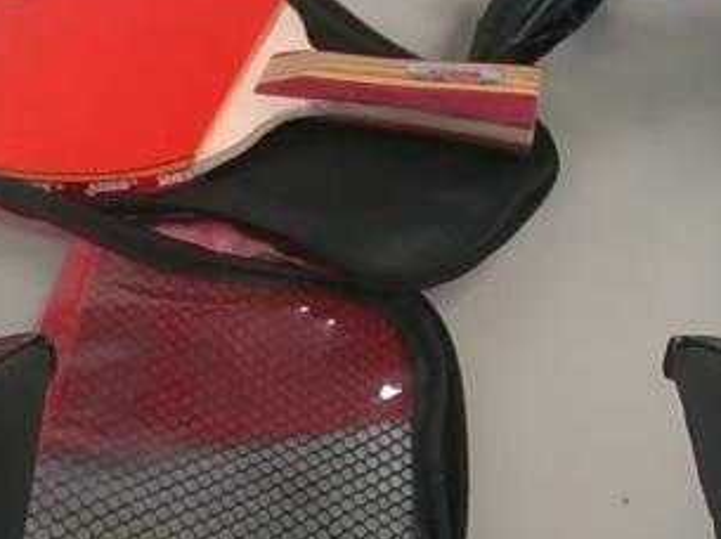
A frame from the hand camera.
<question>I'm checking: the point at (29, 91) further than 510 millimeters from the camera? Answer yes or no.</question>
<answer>No</answer>
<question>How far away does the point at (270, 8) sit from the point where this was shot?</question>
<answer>The camera depth at the point at (270, 8) is 368 millimeters.</answer>
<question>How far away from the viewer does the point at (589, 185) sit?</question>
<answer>From where the picture was taken, the point at (589, 185) is about 323 millimeters away.</answer>
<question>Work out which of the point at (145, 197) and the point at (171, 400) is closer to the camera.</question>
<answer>Of the point at (145, 197) and the point at (171, 400), the one in front from the camera's view is the point at (171, 400).</answer>
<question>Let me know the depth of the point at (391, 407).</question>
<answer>From the look of it, the point at (391, 407) is 255 millimeters from the camera.</answer>
